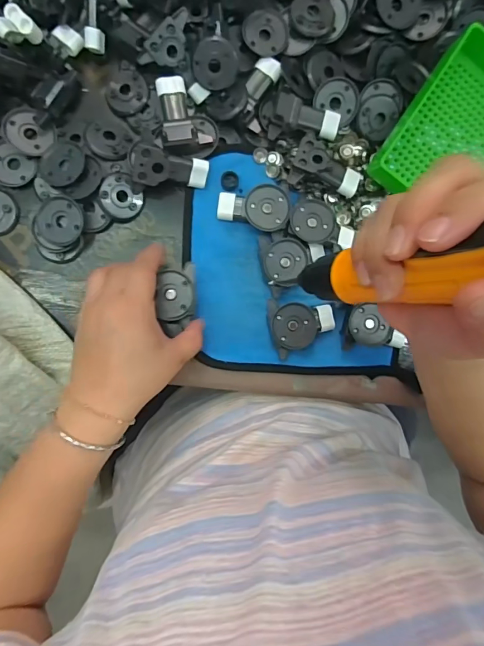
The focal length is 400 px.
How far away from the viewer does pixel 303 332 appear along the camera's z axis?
0.37 metres

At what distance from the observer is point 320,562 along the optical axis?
236 mm

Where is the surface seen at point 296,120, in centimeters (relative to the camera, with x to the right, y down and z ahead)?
(5.1, -18.8, 37.5)

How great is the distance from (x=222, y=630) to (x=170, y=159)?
0.34 metres

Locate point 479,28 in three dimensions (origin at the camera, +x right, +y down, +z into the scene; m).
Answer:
(0.202, -0.250, 0.343)

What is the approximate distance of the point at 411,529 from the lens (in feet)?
0.83

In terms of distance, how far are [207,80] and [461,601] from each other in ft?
1.39

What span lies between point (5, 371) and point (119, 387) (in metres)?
0.11

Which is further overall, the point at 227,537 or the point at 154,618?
the point at 227,537

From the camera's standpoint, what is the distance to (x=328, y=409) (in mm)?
383

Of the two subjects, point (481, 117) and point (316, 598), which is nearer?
point (316, 598)

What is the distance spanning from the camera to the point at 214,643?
0.20m

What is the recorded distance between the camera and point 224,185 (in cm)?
38.7

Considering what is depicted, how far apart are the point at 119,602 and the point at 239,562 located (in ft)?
0.23

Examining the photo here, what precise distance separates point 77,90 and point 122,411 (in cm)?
29.6

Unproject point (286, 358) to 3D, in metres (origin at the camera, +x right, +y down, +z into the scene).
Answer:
(0.043, 0.034, 0.382)

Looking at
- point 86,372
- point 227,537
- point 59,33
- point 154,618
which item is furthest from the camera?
point 59,33

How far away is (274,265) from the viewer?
368mm

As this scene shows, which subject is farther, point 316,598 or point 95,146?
point 95,146

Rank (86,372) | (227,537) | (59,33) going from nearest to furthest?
(227,537) < (86,372) < (59,33)

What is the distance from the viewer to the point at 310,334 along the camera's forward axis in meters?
0.38

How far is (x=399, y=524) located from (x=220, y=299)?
231 mm

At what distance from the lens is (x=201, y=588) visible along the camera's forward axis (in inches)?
8.83
